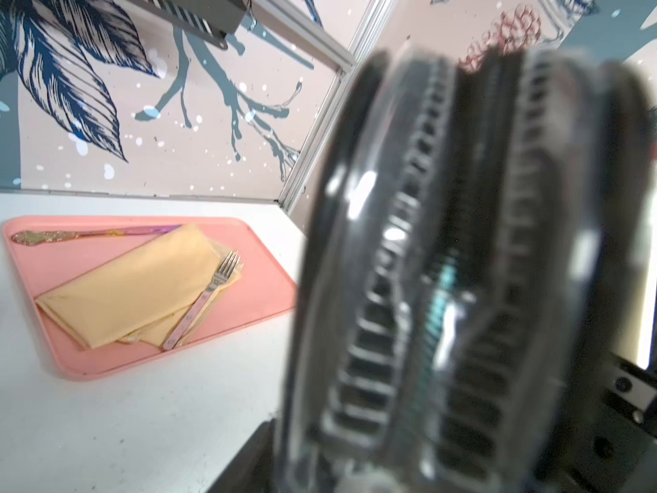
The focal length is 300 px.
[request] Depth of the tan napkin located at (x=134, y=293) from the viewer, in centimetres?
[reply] 42.9 centimetres
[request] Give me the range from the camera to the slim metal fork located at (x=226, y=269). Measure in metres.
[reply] 0.561 metres
